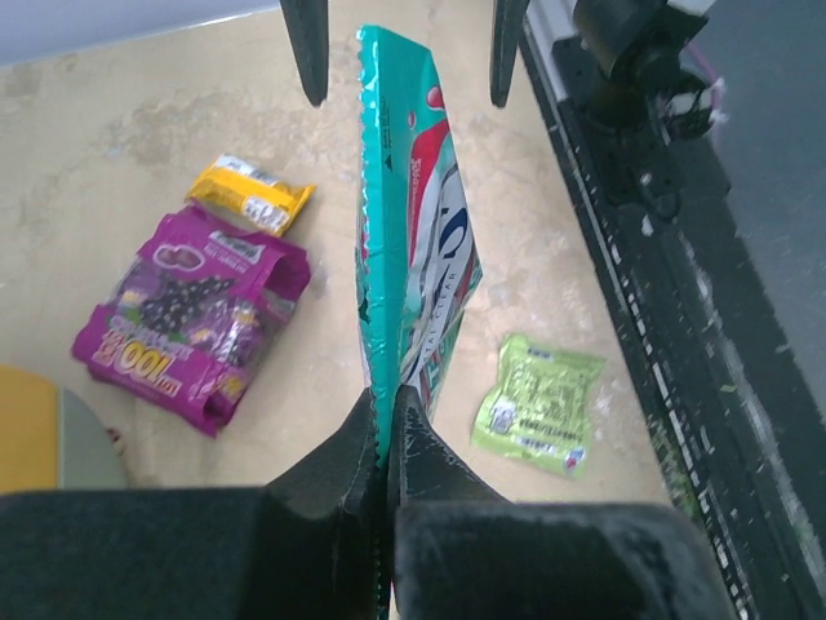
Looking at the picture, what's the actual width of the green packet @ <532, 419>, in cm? Roughly 7.8 cm.
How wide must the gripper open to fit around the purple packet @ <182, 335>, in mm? The purple packet @ <182, 335>: about 134 mm.
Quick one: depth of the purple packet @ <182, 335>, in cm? 39.0 cm from the camera.
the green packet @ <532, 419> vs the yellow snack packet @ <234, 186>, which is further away The yellow snack packet, by depth.
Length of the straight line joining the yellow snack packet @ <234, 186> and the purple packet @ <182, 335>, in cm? Approximately 16.1 cm.
